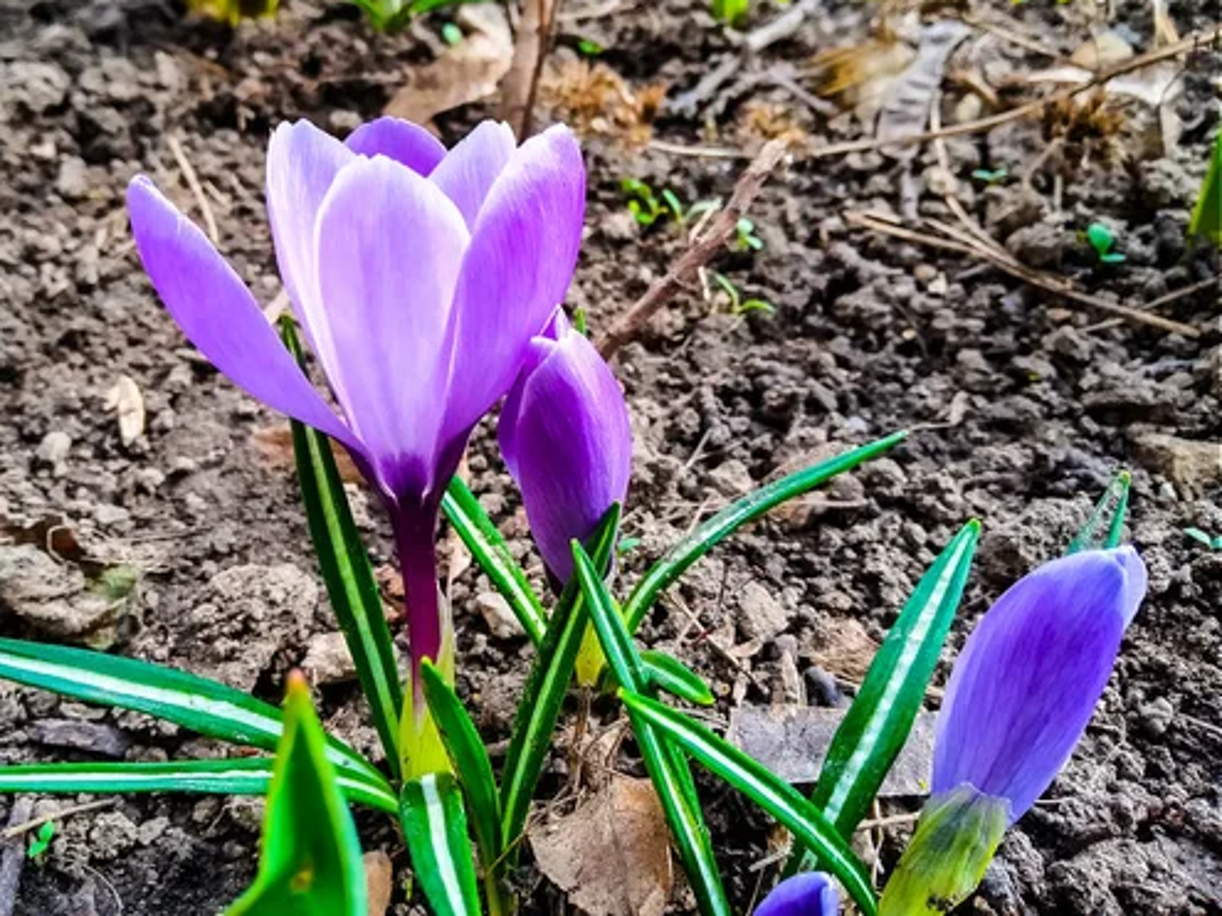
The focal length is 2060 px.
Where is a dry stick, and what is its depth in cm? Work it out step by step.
Position in the image: (1018, 270)
Edges: (850, 213), (1198, 337)
Size in the image = sqrt((1198 - 850)^2 + (337 - 213)^2) = 369 px
Physical size: about 8.1 cm
Depth = focal length * physical size / size in the image = 2060 * 8.1 / 369 = 45.2 cm
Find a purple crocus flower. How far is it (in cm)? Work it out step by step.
Position in the image: (388, 297)
Edges: (403, 124), (413, 657)
Size in the image = sqrt((413 - 403)^2 + (657 - 124)^2) = 533 px
Physical size: about 7.0 cm
Depth = focal length * physical size / size in the image = 2060 * 7.0 / 533 = 27.1 cm
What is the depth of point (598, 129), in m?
0.492
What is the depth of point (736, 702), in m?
0.344
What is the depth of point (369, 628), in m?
0.309
